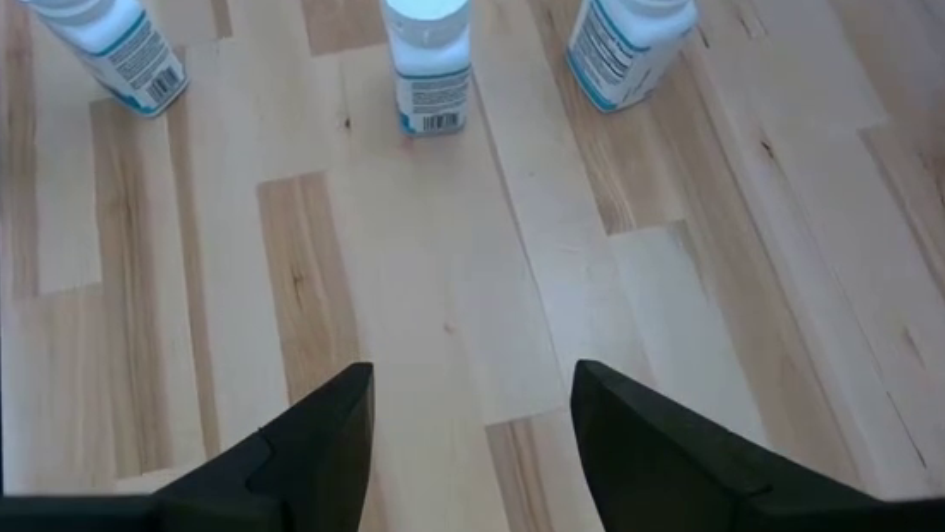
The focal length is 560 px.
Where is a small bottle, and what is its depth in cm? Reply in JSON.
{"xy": [640, 14], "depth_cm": 25.0}
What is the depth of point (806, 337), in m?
0.274
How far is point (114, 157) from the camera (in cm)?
31.0
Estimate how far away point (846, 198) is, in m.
0.295
